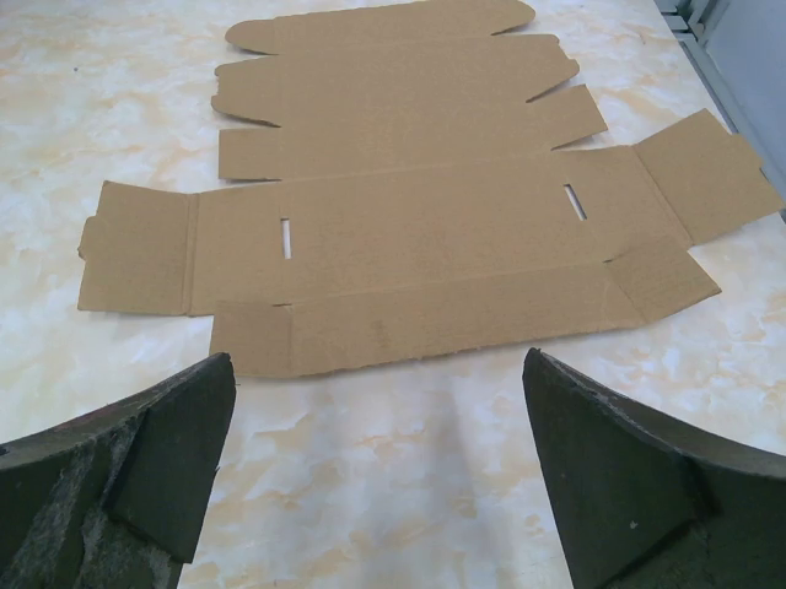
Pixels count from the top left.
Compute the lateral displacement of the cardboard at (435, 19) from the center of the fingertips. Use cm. 4.1 centimeters right
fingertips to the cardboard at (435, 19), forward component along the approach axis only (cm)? 36.3 centimeters
